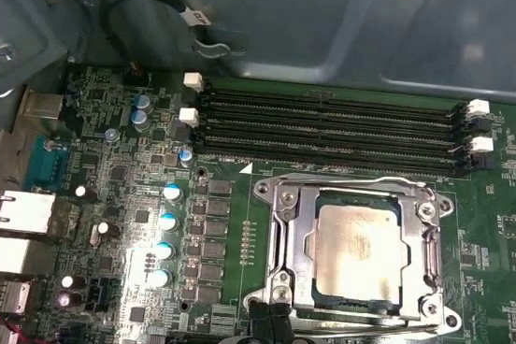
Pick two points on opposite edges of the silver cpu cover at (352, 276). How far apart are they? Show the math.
Physical size ~ 7.5 cm
Endpoints: (352, 179), (352, 336)
Size in the image = 336 - 179 = 157 px
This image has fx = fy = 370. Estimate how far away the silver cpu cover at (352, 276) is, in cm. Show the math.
Depth = focal length * physical size / size in the image = 370 * 7.5 / 157 = 17.7 cm
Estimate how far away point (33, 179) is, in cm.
17.8
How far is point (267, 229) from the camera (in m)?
0.184
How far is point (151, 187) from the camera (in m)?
0.189
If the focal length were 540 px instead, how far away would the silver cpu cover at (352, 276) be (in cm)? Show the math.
Depth = focal length * physical size / size in the image = 540 * 7.5 / 157 = 25.8 cm
